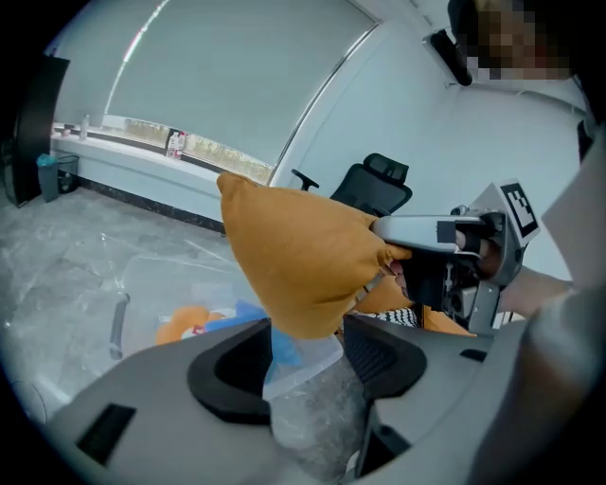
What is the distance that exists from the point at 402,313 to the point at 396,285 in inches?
9.48

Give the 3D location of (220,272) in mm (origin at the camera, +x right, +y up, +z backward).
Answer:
(-504, -172, -772)

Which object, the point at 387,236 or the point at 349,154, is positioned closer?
the point at 387,236

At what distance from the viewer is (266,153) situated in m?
0.980

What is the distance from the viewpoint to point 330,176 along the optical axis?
3.437 ft

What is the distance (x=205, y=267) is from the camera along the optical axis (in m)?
0.739

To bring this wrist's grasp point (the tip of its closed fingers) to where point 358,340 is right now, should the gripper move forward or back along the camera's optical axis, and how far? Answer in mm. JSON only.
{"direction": "back", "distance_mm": 35}

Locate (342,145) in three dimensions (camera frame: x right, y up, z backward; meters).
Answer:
(0.276, 0.733, -0.934)

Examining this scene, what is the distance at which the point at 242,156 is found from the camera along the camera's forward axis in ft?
3.421

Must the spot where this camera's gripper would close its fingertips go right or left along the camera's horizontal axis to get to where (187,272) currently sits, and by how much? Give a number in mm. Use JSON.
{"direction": "left", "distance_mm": 647}

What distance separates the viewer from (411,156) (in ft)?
3.529

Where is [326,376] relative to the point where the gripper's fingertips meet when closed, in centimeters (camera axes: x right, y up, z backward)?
(6.4, -40.7, -27.8)

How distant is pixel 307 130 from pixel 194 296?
3.901 ft

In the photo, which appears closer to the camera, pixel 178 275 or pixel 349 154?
pixel 178 275

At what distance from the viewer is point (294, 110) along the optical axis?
83.6cm

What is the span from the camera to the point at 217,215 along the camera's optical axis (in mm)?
973

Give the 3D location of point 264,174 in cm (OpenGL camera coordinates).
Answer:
(-35.7, 60.7, -117.0)

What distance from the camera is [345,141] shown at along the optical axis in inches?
36.24

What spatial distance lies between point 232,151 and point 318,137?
2.322ft

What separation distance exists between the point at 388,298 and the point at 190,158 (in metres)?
1.602

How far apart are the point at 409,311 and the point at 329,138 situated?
1.214 m

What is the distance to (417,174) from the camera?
42.63 inches

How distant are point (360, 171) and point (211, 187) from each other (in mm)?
1094

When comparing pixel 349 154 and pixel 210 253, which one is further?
pixel 349 154

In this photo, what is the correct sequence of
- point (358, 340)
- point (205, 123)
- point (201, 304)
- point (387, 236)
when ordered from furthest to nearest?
point (205, 123)
point (201, 304)
point (387, 236)
point (358, 340)

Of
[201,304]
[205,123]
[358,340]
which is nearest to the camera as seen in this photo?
[358,340]

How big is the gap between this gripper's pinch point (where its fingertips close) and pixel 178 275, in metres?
0.835
